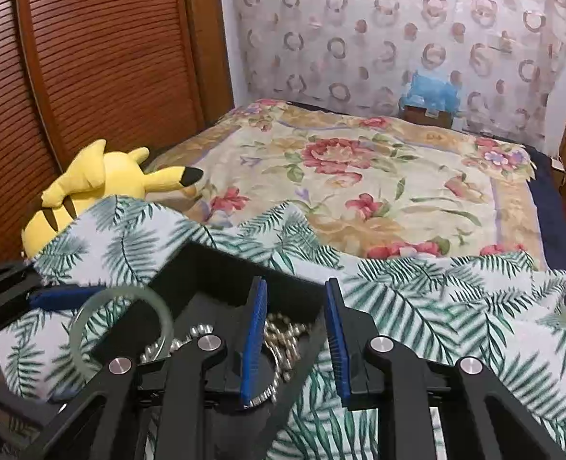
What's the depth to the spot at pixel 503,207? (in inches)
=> That's 28.2 in.
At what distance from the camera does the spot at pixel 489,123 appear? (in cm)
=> I'd estimate 144.0 cm.
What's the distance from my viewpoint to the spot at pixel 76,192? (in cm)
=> Somewhere near 59.2 cm.
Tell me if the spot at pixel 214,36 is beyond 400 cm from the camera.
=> no
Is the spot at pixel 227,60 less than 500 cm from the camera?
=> yes
